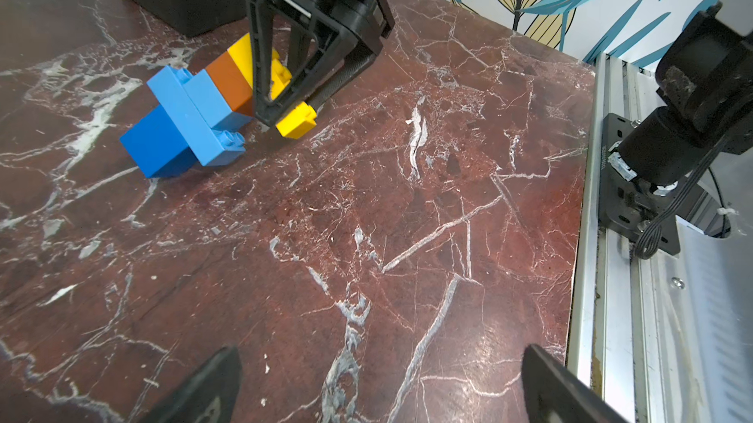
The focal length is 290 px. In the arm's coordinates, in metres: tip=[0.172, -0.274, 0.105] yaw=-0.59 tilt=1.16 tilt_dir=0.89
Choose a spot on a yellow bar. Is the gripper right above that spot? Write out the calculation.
Yellow bar: pixel (295, 120)
Going straight down, the gripper lands at: (347, 393)
Error right in the image ≈ -0.052 m
Error up in the image ≈ 0.144 m
Image right, in the arm's axes = (cos(yaw), sin(yaw)) = (cos(-0.59), sin(-0.59)) = (0.831, -0.556)
Image up, in the arm's axes = (-sin(yaw), cos(yaw)) = (0.556, 0.831)
Move = error right × image right + error up × image up = -0.052 × (0.831, -0.556) + 0.144 × (0.556, 0.831) = (0.037, 0.149) m
Goal = tip + move = (0.172, -0.274) + (0.037, 0.149) = (0.209, -0.125) m
Distance to move = √(0.037² + 0.149²) = 0.154 m
Lined up (within 0.02 m)? 0.154 ≥ 0.02, so no
